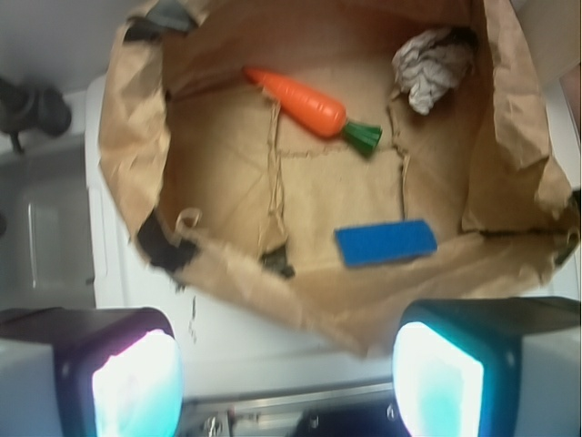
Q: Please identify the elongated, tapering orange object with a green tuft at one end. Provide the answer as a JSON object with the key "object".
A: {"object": "carrot"}
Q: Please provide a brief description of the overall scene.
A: The view looks down into an open brown paper bag with creased sides, which holds a few small items and stands on a white surface. Two gripper fingers with glowing, pale bluish faces are visible at the lower corners. A grey basin-like area appears on the left.
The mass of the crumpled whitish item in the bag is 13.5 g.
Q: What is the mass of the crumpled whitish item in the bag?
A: 13.5 g
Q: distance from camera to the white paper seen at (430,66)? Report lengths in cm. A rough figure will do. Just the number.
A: 21
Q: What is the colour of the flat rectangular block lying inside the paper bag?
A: Blue
